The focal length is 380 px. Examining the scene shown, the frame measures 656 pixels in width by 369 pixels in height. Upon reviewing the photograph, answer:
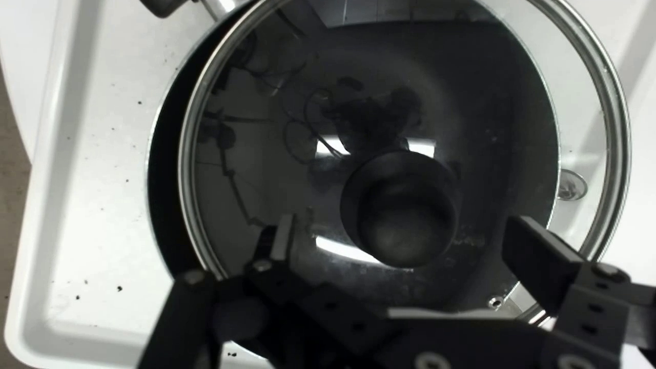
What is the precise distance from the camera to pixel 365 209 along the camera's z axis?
0.168m

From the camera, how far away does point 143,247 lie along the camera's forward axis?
1.056 feet

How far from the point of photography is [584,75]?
0.325 meters

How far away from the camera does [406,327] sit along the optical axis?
0.087 m

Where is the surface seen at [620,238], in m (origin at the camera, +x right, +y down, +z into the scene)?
(0.286, 0.051, 0.369)

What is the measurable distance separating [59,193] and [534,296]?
33.2 cm

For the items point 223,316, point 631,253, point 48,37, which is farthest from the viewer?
point 631,253

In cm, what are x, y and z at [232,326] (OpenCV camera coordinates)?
(-2.9, 4.2, 11.2)

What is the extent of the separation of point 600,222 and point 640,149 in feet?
0.677

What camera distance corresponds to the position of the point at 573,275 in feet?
0.394

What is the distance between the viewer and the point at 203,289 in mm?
102

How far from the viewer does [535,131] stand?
0.218 metres

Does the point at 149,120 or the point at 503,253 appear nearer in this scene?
the point at 503,253

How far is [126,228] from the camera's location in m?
0.316

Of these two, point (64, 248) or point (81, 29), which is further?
point (64, 248)

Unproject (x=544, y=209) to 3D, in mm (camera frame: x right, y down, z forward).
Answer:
(128, 14, 223)

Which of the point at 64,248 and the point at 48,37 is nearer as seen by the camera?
the point at 48,37

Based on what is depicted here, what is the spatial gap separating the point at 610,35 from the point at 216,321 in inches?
14.99

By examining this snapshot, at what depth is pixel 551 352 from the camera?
0.247ft

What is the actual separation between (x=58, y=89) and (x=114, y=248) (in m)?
0.132

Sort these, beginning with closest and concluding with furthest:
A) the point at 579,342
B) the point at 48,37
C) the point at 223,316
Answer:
the point at 579,342
the point at 223,316
the point at 48,37

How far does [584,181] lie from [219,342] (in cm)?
33.0

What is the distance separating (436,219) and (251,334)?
3.60 inches
